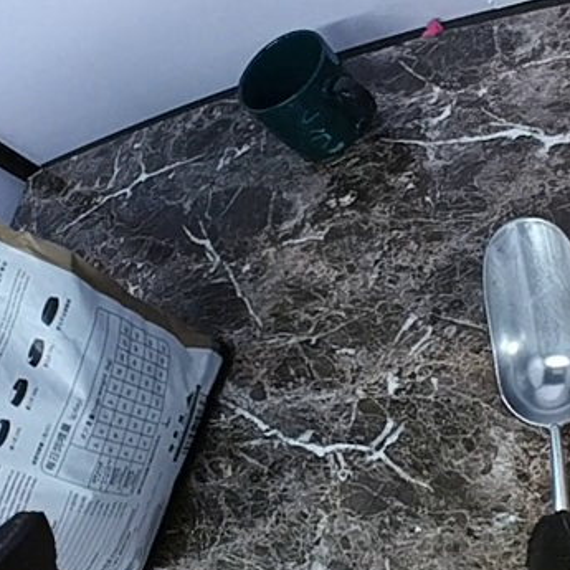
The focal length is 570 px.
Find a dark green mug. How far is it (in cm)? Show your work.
Pixel: (311, 86)
Edges: (272, 131), (341, 62)
Size in the image = sqrt((341 - 272)**2 + (131 - 62)**2) = 98 px
True size ~ 8.0 cm
Depth = focal length * true size / size in the image = 570 * 8.0 / 98 = 46.5 cm
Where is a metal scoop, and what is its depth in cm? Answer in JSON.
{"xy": [539, 314], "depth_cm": 28.4}
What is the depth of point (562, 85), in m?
0.389
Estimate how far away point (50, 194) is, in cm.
81.6
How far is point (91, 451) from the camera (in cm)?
33.6
